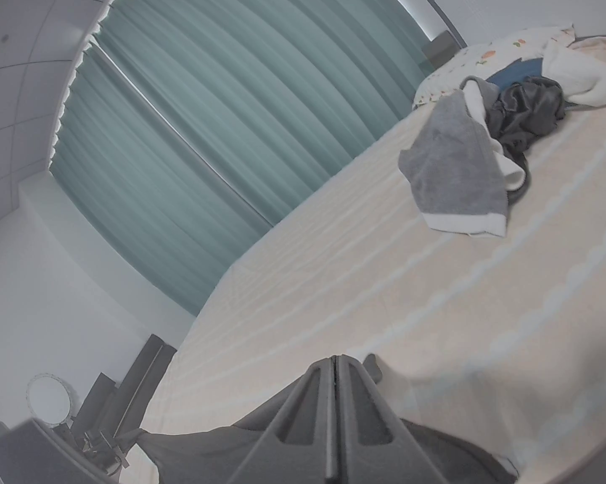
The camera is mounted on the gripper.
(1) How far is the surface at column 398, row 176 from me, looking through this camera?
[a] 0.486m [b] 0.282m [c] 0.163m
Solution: a
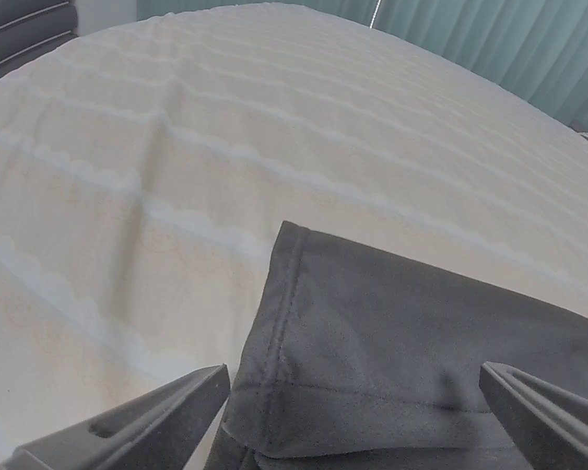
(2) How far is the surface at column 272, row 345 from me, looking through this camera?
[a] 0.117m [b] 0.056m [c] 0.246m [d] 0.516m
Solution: a
